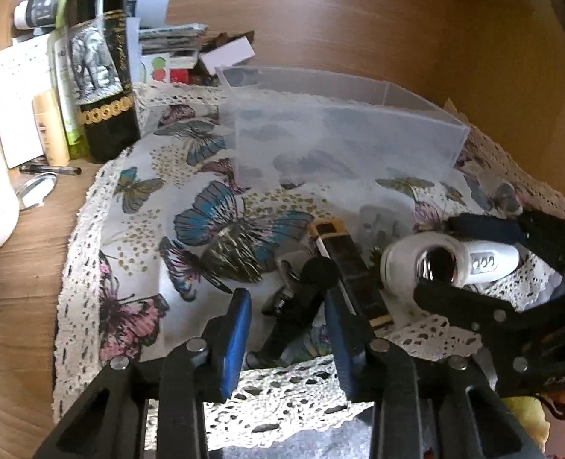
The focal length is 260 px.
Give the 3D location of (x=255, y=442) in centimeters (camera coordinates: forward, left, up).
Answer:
(8.1, 1.2, -8.7)

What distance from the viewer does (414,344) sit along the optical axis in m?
0.120

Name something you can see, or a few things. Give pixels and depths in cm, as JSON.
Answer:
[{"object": "dark wine bottle", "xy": [101, 59], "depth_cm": 16.2}, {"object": "wooden back wall", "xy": [374, 38], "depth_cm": 38.1}]

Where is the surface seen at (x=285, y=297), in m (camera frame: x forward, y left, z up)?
(0.120, -0.002, -0.032)

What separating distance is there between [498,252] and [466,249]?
0.053m

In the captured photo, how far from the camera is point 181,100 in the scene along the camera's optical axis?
0.935ft

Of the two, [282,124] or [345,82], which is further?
[345,82]

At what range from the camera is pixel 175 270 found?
0.441 feet

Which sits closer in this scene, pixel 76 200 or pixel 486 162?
pixel 76 200

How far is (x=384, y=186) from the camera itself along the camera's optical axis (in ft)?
0.752

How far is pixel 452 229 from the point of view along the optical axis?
0.660 ft

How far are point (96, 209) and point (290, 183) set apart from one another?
16.1 cm

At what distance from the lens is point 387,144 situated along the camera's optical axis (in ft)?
0.705

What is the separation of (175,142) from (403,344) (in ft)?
0.855

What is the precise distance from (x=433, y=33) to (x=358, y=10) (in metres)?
0.198

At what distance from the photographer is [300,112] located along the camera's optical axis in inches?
6.68

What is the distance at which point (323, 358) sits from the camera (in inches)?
4.42
